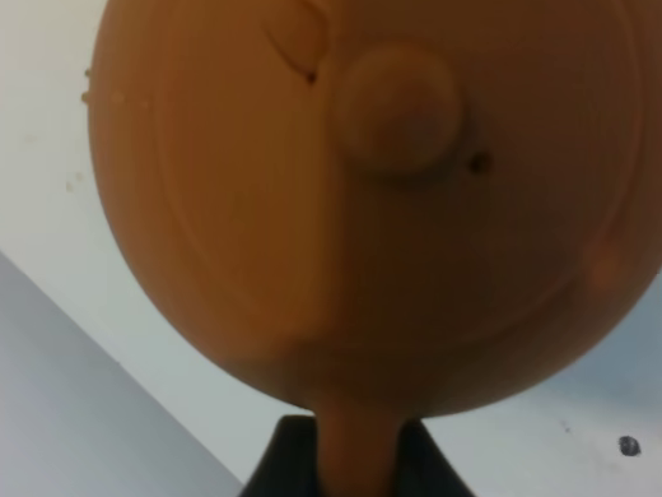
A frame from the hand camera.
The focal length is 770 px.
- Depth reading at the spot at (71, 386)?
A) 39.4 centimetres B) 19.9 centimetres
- A
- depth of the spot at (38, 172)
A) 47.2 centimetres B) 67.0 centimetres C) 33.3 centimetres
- C
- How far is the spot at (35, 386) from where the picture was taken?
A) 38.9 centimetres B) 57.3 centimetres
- A
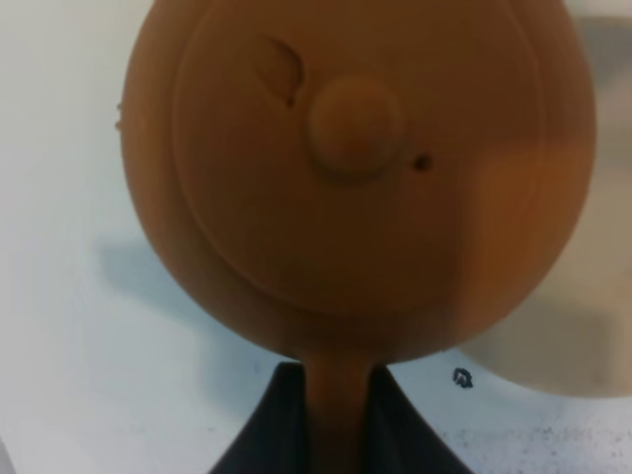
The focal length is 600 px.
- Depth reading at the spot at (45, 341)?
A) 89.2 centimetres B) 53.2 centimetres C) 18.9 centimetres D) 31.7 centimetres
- D
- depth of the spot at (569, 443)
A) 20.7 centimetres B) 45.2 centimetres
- A
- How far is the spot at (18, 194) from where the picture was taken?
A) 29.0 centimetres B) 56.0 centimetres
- A
